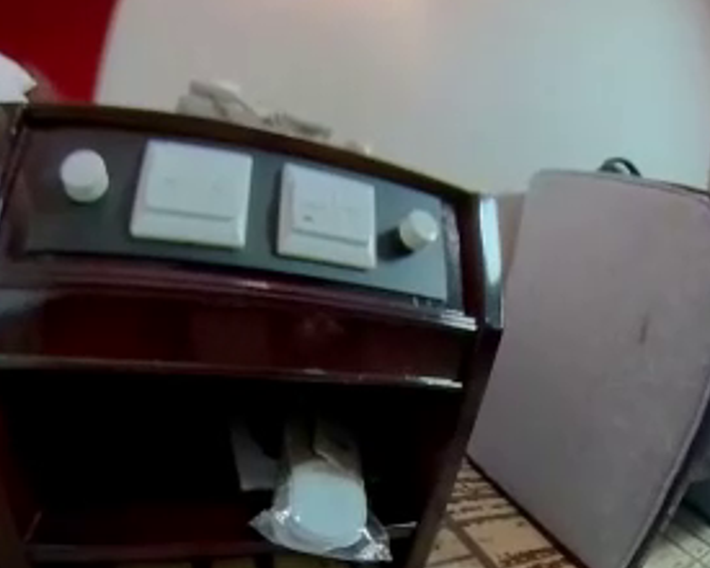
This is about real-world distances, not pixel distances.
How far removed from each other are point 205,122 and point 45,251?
170mm

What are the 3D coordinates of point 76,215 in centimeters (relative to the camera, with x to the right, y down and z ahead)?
(-21.3, -6.6, 28.2)

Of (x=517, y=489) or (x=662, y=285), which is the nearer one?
(x=662, y=285)

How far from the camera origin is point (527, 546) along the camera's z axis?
0.547 meters

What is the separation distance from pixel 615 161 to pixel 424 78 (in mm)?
502

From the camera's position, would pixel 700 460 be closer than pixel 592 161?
Yes

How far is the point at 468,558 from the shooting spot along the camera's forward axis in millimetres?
494

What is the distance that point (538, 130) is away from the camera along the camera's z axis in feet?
3.425

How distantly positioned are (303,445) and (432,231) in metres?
0.302

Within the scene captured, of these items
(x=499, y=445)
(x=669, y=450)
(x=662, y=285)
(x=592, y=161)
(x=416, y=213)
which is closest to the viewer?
(x=416, y=213)

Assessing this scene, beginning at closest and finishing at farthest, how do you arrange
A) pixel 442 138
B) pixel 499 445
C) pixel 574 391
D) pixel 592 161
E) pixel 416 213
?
pixel 416 213 → pixel 574 391 → pixel 499 445 → pixel 442 138 → pixel 592 161

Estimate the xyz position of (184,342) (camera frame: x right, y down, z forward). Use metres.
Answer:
(-0.135, 0.041, 0.298)

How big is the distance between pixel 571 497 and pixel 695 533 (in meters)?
0.531

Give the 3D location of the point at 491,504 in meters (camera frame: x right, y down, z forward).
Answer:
(0.285, 0.431, 0.673)

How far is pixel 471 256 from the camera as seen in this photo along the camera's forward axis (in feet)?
1.381

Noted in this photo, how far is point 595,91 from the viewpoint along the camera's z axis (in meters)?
1.112

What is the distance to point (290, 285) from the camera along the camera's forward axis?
1.086 ft

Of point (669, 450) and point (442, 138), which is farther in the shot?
point (442, 138)

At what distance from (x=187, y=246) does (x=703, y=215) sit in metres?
0.656

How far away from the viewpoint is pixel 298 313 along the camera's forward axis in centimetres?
33.1

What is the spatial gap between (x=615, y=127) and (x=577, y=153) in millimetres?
222

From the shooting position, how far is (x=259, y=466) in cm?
47.6

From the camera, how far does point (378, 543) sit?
33.5 cm
